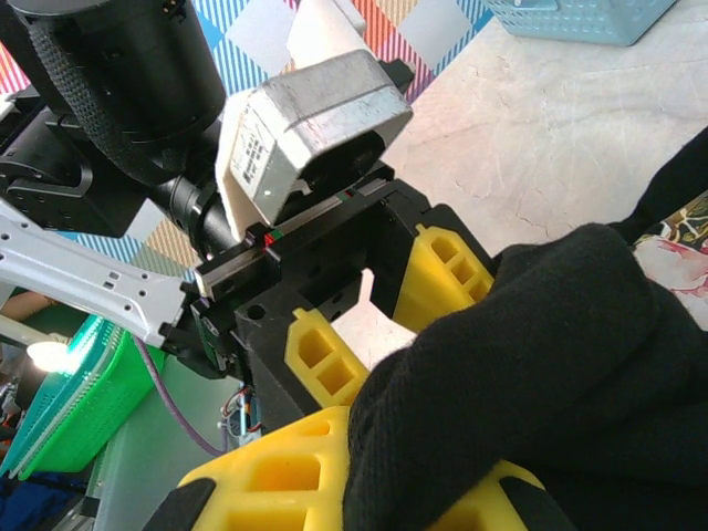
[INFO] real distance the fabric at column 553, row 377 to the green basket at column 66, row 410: 85 centimeters.
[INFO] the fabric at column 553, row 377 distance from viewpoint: 6 centimeters.
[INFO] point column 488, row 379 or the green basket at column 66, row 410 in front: Point column 488, row 379.
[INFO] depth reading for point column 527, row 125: 43 centimeters.
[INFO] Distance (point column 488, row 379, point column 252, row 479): 4 centimeters.
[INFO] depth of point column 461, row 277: 18 centimeters.
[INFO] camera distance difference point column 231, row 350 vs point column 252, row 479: 10 centimeters.
